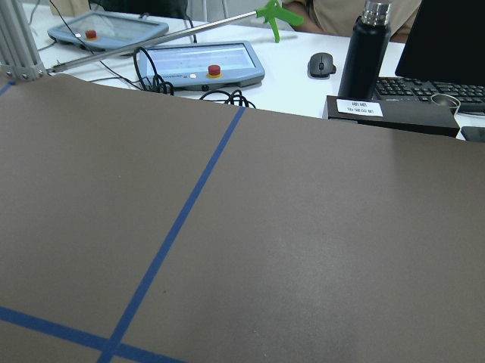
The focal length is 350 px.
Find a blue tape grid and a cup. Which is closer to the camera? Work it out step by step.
Blue tape grid: at (110, 347), depth: about 28.3 cm
Cup: at (449, 101), depth: about 64.7 cm
Comparison: 28.3 < 64.7
Closer to the camera: blue tape grid
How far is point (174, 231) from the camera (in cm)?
36.3
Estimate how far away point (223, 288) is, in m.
0.323
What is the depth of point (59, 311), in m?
0.301
